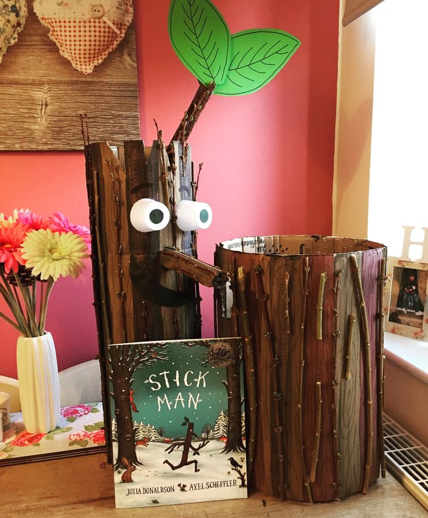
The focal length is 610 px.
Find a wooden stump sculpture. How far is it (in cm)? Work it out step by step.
Pixel: (310, 361)
Endpoints: (296, 236), (324, 500)
Apparent size = sqrt((324 - 296)**2 + (500 - 236)**2) = 265 px
Actual size ~ 41.1 cm
Distance = focal length * actual size / apparent size = 610 * 41.1 / 265 = 94.6 cm
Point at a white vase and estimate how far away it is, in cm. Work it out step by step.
Pixel: (38, 383)
Endpoints: (35, 337), (42, 432)
Apparent size = sqrt((42 - 35)**2 + (432 - 337)**2) = 95 px
Actual size ~ 17.7 cm
Distance = focal length * actual size / apparent size = 610 * 17.7 / 95 = 113.7 cm
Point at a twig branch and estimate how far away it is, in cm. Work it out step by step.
Pixel: (300, 377)
Endpoints: (304, 257), (307, 499)
Apparent size = sqrt((307 - 304)**2 + (499 - 257)**2) = 242 px
Actual size ~ 36.0 cm
Distance = focal length * actual size / apparent size = 610 * 36.0 / 242 = 90.7 cm
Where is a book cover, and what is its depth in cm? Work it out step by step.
Pixel: (177, 421)
Endpoints: (176, 503), (178, 340)
Apparent size = sqrt((178 - 176)**2 + (503 - 340)**2) = 163 px
Actual size ~ 25.6 cm
Distance = focal length * actual size / apparent size = 610 * 25.6 / 163 = 95.8 cm
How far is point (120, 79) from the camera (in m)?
1.291
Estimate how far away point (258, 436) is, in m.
0.960
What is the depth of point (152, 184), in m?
0.950
